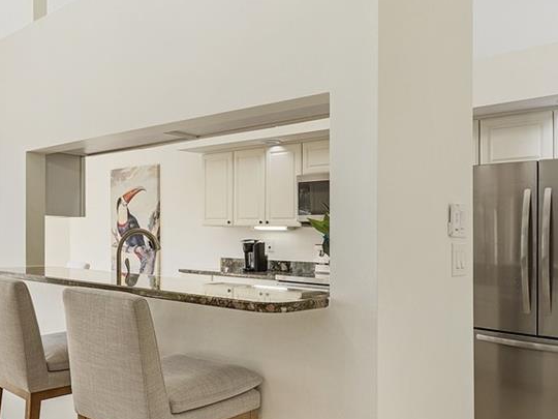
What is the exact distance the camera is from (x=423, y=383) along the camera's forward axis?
1.90 m

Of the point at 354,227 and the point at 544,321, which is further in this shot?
the point at 544,321

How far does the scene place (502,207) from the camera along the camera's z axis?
351cm

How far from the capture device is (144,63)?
2.40 m

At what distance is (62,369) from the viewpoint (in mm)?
2199

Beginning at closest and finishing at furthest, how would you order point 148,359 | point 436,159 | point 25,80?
point 148,359 < point 436,159 < point 25,80

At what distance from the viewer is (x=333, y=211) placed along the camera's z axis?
5.95 feet

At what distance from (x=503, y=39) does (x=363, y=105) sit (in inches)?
132

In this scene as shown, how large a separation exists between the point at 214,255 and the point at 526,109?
305 cm

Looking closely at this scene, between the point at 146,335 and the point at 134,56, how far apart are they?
4.49 ft

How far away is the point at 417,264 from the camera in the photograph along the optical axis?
189 cm

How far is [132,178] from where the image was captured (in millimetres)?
6213

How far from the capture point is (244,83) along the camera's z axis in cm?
204

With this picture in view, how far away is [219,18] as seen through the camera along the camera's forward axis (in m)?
2.13

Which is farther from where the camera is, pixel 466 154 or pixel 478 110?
pixel 478 110

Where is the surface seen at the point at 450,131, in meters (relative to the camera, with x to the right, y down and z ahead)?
(0.61, -0.28, 2.10)

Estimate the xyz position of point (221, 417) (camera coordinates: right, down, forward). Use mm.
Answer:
(-186, 669, 1772)

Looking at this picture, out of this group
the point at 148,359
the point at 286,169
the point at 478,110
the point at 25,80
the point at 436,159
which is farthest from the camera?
the point at 286,169

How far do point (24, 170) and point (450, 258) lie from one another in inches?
91.9

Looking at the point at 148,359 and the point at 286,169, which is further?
the point at 286,169

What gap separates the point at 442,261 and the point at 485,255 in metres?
1.70

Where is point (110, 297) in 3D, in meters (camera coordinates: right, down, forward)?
(-0.51, 0.26, 1.64)

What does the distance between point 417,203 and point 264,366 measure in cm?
77
